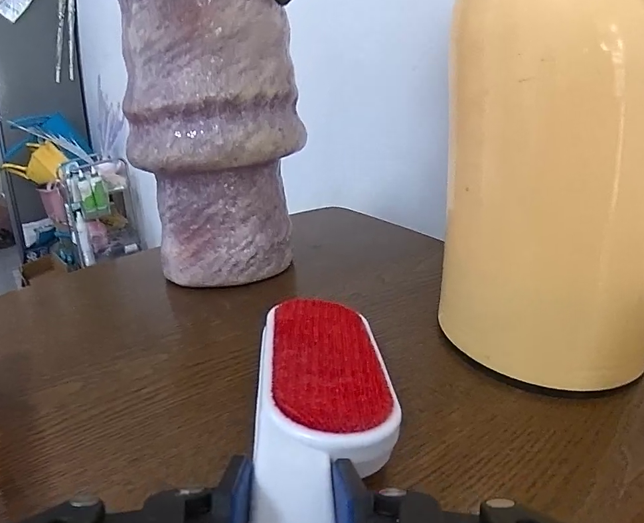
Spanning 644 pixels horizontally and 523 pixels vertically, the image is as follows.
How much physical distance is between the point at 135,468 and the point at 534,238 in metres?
0.21

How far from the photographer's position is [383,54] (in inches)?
21.76

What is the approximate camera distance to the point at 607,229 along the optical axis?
0.655 ft

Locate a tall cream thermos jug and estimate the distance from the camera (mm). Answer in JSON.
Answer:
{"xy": [569, 139], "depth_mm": 194}

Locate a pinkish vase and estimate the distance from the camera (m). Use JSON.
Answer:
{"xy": [218, 126], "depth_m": 0.313}

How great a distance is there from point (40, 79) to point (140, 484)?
2.82 metres

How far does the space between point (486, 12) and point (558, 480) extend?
0.21 meters

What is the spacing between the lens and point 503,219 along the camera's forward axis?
22.8cm

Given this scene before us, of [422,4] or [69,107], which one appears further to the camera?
[69,107]

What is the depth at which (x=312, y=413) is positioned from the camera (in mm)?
150

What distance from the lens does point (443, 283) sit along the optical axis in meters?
0.29

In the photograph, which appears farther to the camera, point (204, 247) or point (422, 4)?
point (422, 4)

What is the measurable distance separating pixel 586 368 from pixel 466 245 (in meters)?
0.09

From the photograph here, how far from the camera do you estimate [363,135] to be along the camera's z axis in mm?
622

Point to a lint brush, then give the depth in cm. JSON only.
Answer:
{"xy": [324, 398], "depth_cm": 15.9}

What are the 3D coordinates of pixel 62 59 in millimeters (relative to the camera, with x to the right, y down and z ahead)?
(-1393, -1196, 2329)

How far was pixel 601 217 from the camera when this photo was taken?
19.9 cm

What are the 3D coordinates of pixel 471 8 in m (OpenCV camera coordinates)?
(0.074, -0.128, 0.214)

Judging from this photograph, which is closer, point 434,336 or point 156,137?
point 434,336

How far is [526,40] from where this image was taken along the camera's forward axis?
0.19m
